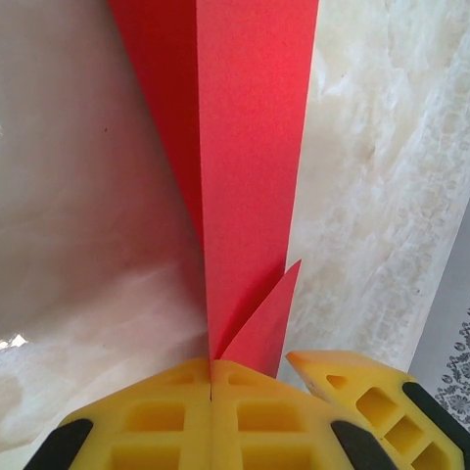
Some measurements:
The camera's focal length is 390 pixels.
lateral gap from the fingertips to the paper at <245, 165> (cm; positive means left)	-1
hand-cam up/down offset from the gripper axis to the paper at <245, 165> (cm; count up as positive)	4
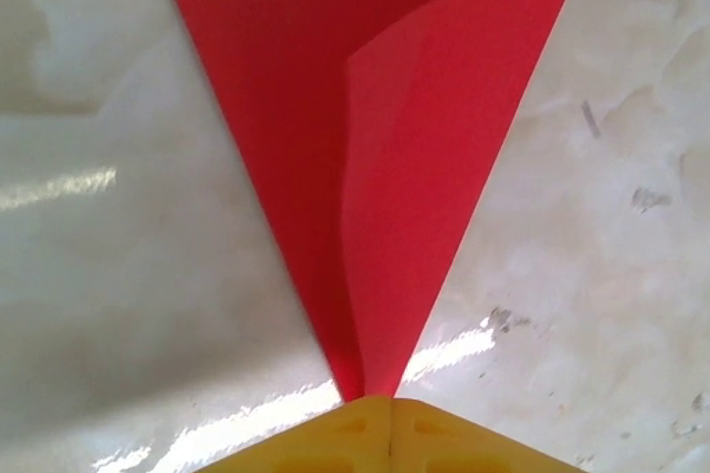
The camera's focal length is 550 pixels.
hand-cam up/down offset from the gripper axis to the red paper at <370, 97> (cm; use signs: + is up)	4
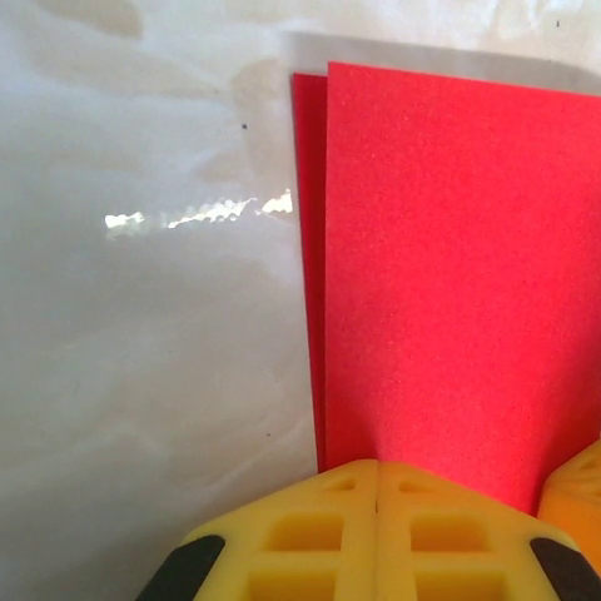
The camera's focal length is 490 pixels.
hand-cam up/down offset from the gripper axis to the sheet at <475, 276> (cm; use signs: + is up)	3
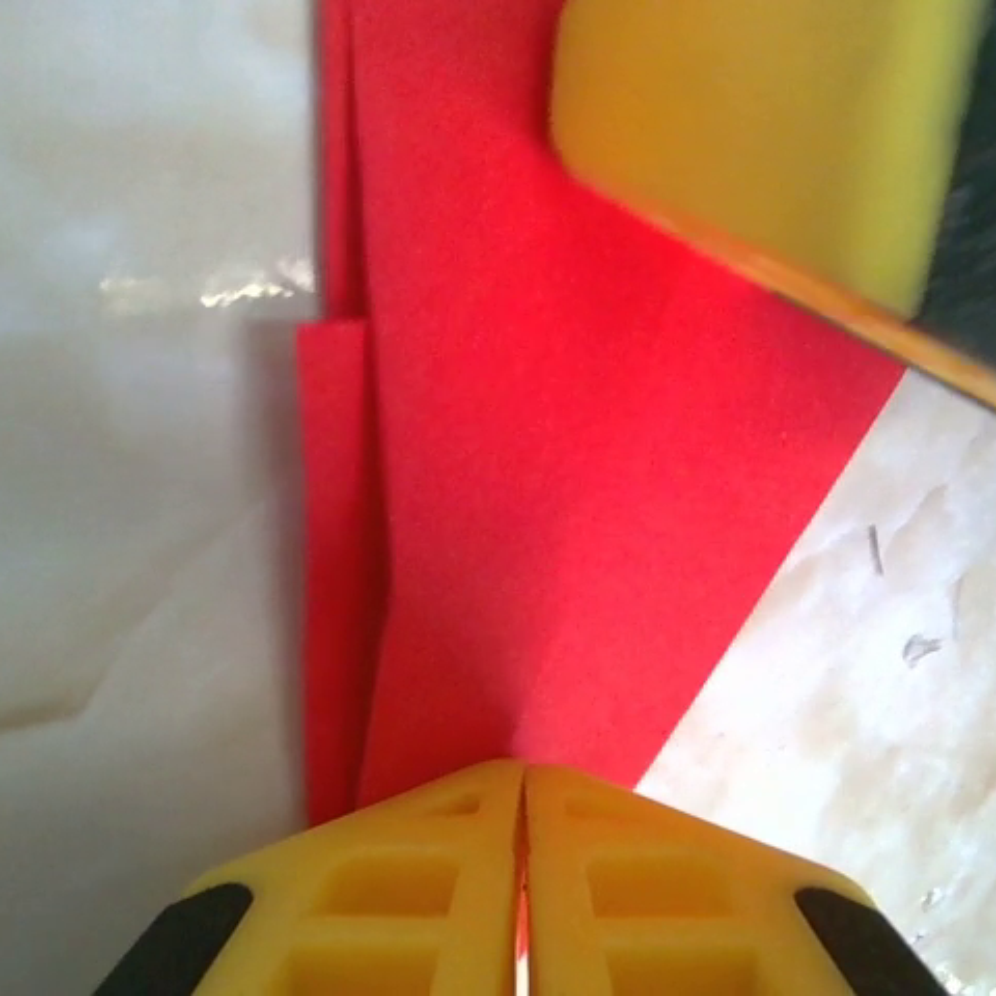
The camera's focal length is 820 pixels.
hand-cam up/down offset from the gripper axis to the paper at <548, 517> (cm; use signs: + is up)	3
